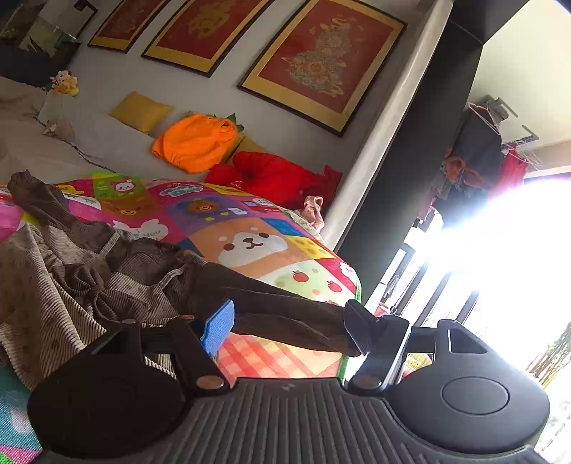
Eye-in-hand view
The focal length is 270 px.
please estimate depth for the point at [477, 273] 7.5 feet
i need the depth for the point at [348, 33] 4.3 feet
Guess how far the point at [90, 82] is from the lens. 4.7 feet
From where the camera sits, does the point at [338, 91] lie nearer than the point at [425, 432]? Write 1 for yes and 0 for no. 0
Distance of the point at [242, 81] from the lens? 4.5 feet
